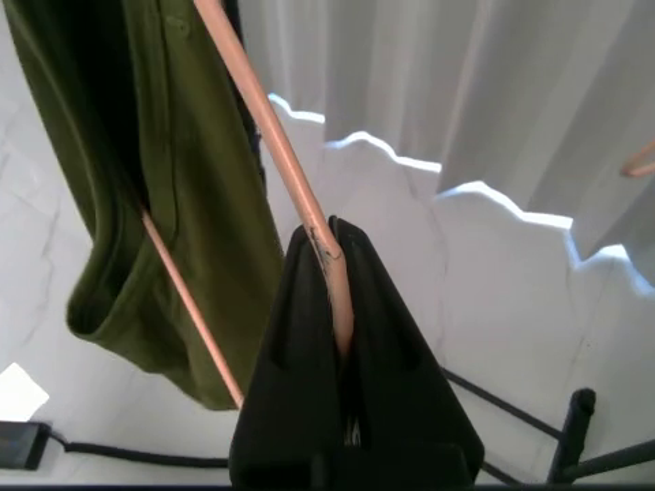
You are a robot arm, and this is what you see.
Question: I need to know which is nearer the camera, the surface at column 434, row 233 or the surface at column 531, row 430.
Answer: The surface at column 531, row 430

Question: Is the surface at column 614, row 190 farther from the camera than the surface at column 38, row 233? True or false?
Answer: False

Question: The surface at column 508, row 253 is how far from the camera?
Answer: 4.2 feet

Question: Depth of the surface at column 133, row 438 from the viewer?
Answer: 3.2 feet

Question: Tell me the distance from the viewpoint to the surface at column 517, row 167.
Answer: 4.2 feet

Question: How much distance lies between the surface at column 434, row 233 and the surface at column 133, row 438, point to point?
Answer: 3.2 feet

